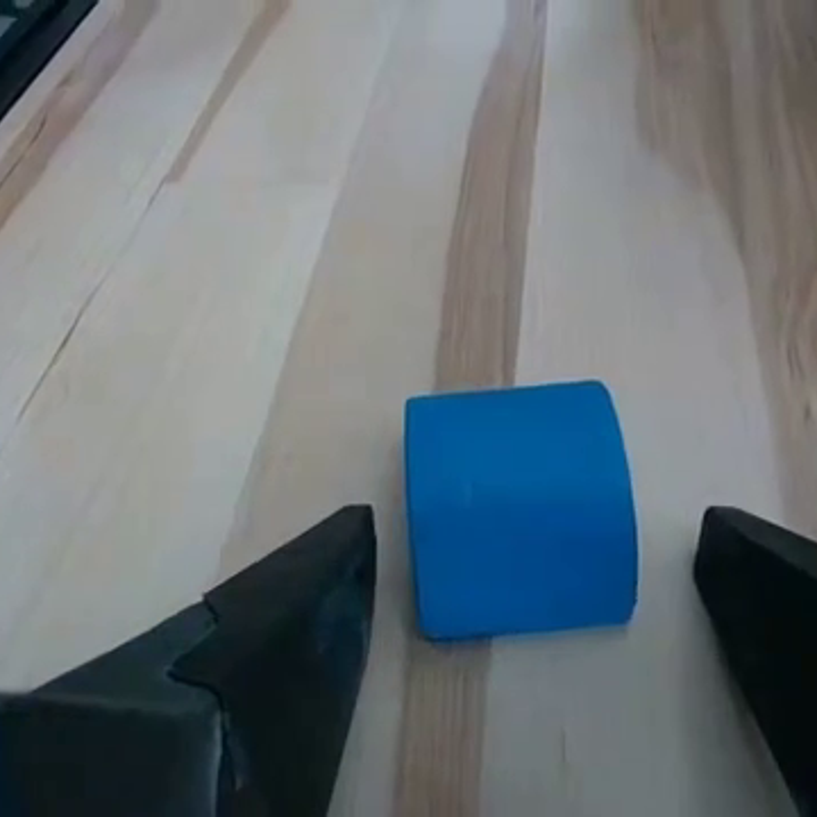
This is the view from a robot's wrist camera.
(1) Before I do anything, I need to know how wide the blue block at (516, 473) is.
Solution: Approximately 26 millimetres.
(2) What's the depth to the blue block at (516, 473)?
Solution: About 87 millimetres.
